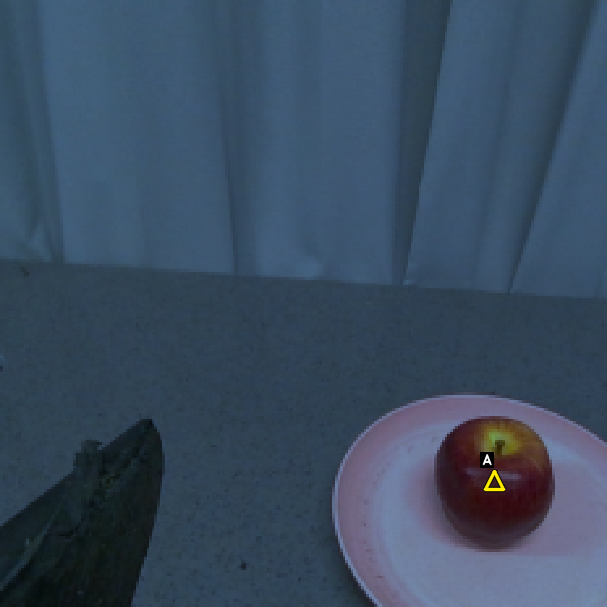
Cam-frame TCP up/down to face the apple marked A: down
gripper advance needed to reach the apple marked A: 0.197 m
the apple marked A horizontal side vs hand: right
